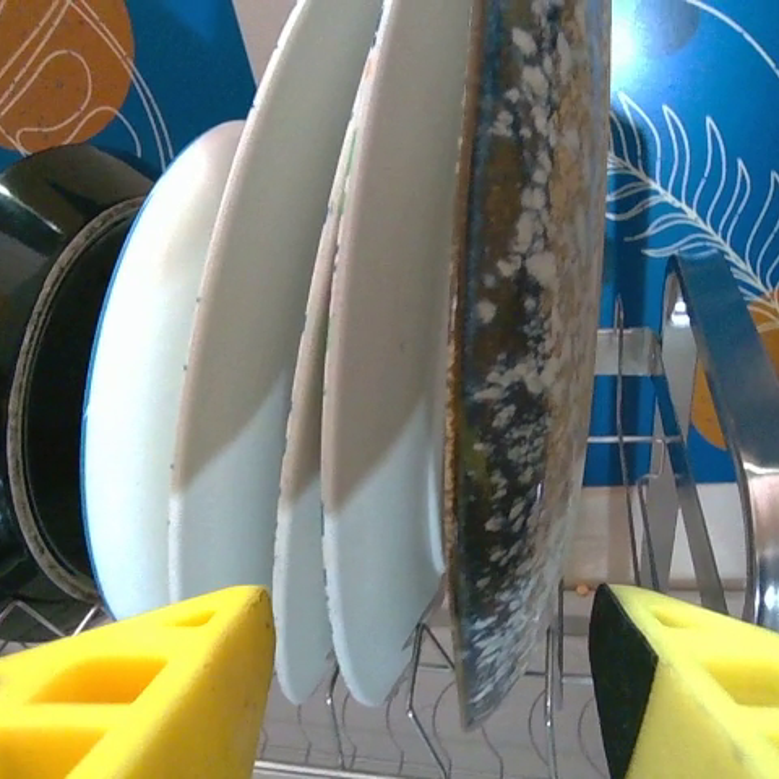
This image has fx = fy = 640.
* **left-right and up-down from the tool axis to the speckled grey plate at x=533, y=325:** right by 1 centimetre / up by 4 centimetres
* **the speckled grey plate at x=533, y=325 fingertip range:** 5 centimetres
